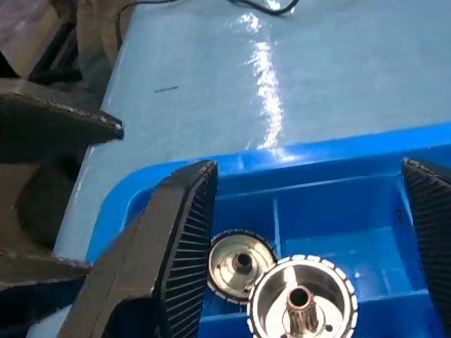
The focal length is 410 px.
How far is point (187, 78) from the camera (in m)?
0.324
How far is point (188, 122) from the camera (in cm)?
28.9
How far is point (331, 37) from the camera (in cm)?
33.3
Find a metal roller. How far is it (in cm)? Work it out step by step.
Pixel: (302, 306)
Endpoints: (247, 309), (357, 317)
Size in the image = √((357 - 247)² + (317 - 309)²) = 110 px
Real size ≈ 3.8 cm
Depth = focal length · real size / size in the image = 410 · 3.8 / 110 = 14.2 cm
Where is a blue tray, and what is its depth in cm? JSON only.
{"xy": [341, 185], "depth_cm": 17.2}
